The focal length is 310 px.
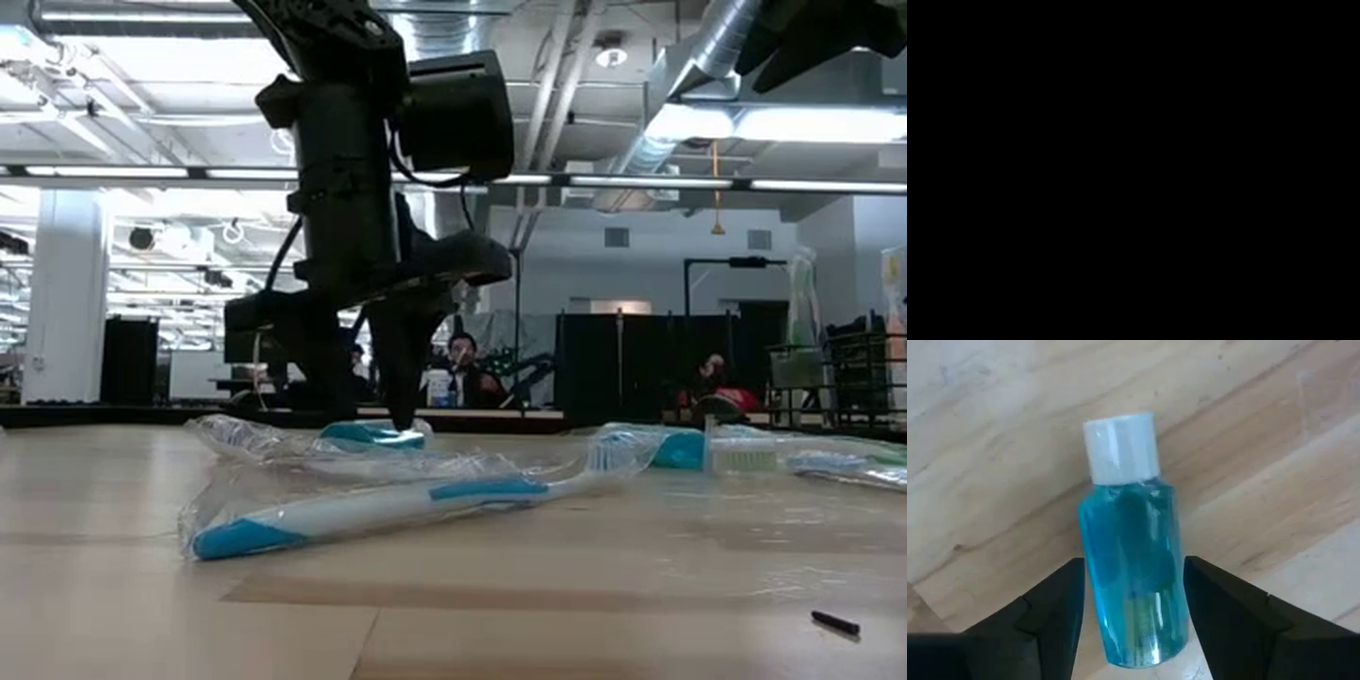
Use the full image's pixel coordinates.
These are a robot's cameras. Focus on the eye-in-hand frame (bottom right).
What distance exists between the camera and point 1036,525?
0.112 metres

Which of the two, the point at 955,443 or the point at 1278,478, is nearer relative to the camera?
the point at 955,443

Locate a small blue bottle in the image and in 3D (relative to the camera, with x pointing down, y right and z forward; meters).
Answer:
[1131,557], at (0.016, -0.001, 0.100)

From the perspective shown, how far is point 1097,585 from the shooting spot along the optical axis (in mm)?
105

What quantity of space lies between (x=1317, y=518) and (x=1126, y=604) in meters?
0.094

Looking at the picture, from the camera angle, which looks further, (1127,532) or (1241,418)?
(1241,418)

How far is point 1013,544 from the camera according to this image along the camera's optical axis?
11.2cm

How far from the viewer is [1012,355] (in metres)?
0.097

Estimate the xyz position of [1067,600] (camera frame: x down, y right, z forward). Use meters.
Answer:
(0.023, -0.017, 0.075)

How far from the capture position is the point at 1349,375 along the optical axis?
124mm

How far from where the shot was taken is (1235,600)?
7.4 cm

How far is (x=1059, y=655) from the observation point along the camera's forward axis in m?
0.070

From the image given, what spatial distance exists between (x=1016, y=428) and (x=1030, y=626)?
70 millimetres

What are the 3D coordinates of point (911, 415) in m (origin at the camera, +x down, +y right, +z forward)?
(-0.031, -0.073, 0.094)

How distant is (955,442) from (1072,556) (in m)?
0.058

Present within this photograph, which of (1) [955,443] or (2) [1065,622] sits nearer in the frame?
(2) [1065,622]

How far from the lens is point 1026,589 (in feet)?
0.386
